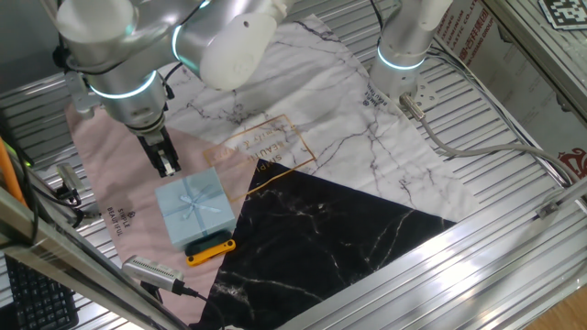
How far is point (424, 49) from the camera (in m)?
1.036
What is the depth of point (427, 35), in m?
0.992
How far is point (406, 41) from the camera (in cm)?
100.4
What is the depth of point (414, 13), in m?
0.932
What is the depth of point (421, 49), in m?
1.029
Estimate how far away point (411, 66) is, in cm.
107.9
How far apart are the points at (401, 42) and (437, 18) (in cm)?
9.7
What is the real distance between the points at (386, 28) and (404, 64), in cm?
10.3
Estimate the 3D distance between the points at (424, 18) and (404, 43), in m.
0.090
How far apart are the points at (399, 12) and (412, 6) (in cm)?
5.3
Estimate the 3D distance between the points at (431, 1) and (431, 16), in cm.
4.7
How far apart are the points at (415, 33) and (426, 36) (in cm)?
3.4
